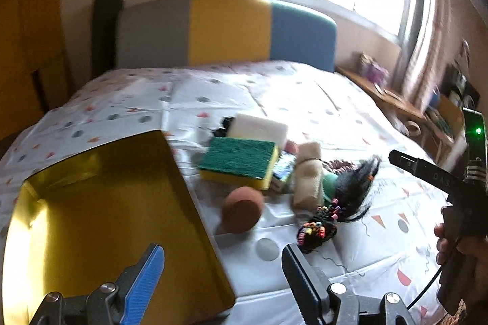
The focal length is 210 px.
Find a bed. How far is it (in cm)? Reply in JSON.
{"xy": [294, 96], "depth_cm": 56.9}
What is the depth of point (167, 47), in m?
0.778
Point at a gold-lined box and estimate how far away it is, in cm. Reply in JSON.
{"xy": [108, 224], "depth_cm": 25.2}
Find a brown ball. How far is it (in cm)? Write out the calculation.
Location: (242, 209)
Opposite edges: (242, 233), (243, 186)
Size in pixels = sqrt((243 - 242)^2 + (233 - 186)^2) = 47 px
Real size ≈ 5.6 cm
Depth = focal length * real size / size in pixels = 210 * 5.6 / 47 = 25.0 cm
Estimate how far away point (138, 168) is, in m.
0.323
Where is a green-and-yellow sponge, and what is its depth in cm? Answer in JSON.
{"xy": [240, 161], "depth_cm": 28.1}
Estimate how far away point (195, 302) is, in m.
0.195
